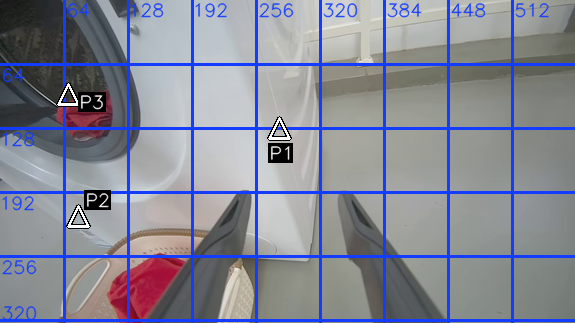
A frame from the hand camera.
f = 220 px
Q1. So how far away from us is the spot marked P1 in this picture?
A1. 0.29 m

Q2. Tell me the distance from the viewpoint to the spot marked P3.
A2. 0.51 m

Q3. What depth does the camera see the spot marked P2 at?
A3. 0.48 m

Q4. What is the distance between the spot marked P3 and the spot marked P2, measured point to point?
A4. 0.30 m

